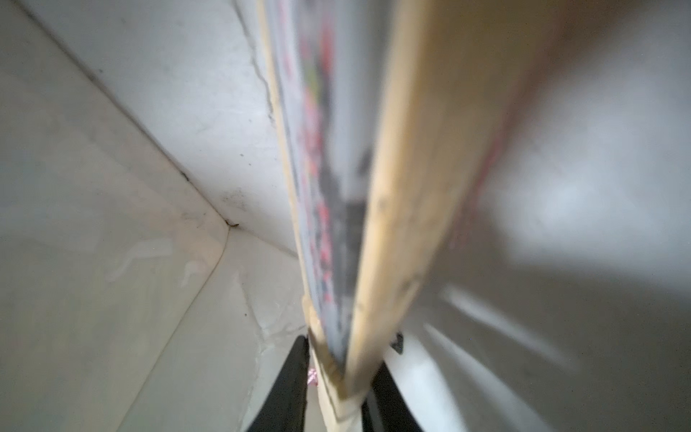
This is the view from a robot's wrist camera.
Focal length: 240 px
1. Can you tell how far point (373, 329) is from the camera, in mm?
Point (373, 329) sits about 89 mm away.
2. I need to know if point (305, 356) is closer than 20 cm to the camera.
yes
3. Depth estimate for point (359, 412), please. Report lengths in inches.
Looks like 3.3 in.
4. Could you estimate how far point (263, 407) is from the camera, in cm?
The depth is 6.2 cm.
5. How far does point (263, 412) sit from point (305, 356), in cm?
2.5 cm
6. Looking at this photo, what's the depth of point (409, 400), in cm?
Somewhere near 14.5 cm.
